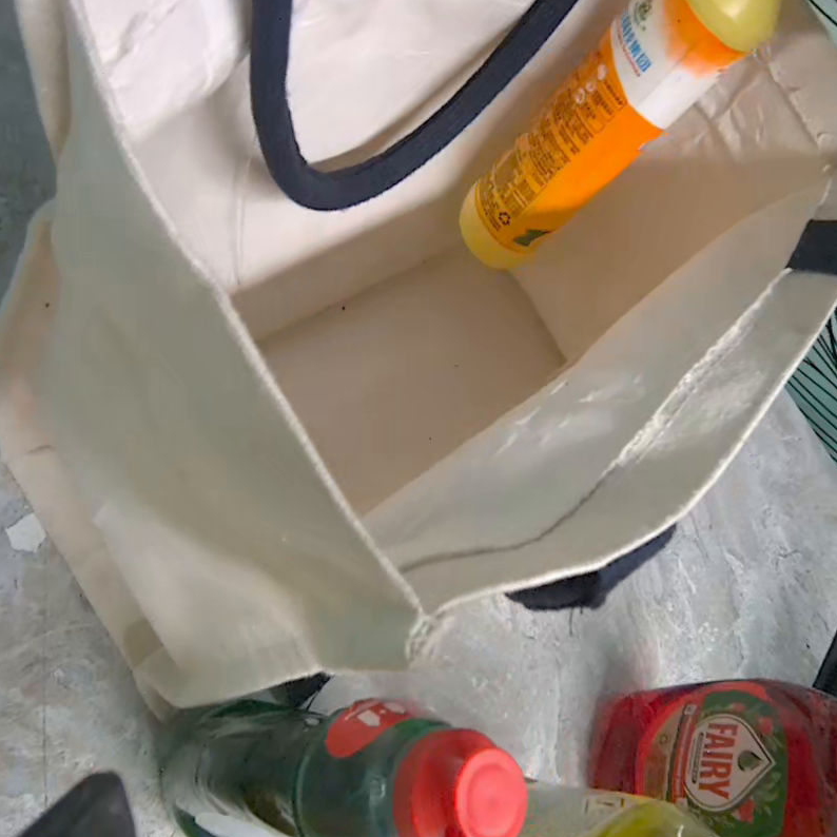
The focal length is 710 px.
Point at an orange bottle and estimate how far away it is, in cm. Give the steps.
Pixel: (579, 150)
Edge pixels: (584, 61), (666, 130)
Size in the image = sqrt((666 - 584)^2 + (130 - 61)^2) = 107 px
Real size: about 4.9 cm
Distance = focal length * real size / size in the image = 710 * 4.9 / 107 = 32.5 cm
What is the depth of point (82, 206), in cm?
14.6
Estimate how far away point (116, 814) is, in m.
0.089
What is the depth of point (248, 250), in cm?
31.5
